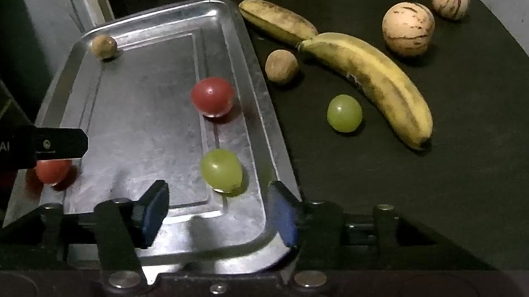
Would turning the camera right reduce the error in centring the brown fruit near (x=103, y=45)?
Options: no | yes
no
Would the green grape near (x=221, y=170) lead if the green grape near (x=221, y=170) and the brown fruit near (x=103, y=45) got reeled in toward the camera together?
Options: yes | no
yes
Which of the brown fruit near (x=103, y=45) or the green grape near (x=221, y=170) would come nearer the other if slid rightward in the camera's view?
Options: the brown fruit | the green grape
the brown fruit
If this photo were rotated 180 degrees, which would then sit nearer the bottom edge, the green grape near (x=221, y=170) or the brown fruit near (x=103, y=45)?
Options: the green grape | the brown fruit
the brown fruit
